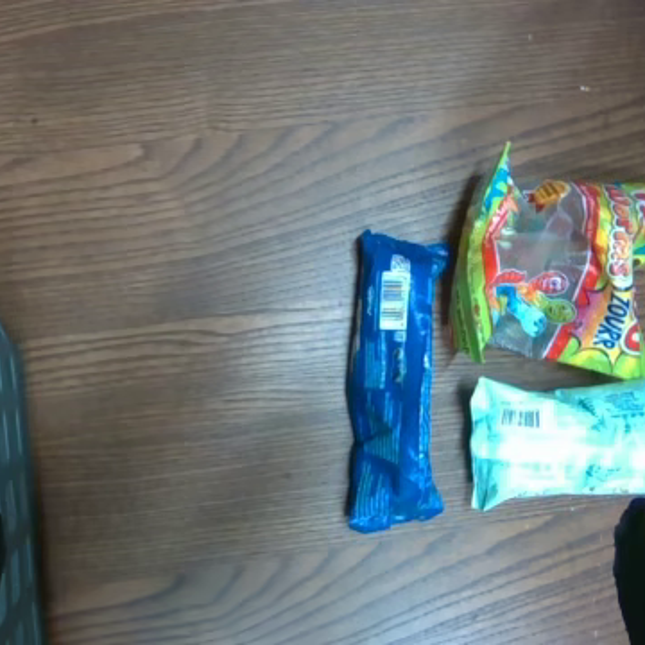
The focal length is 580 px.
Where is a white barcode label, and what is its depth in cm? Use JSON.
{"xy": [393, 280], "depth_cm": 36.3}
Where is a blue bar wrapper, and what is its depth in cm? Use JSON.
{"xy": [393, 498], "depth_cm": 35.5}
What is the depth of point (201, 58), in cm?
39.4
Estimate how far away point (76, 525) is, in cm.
37.1
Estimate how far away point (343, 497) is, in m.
0.38
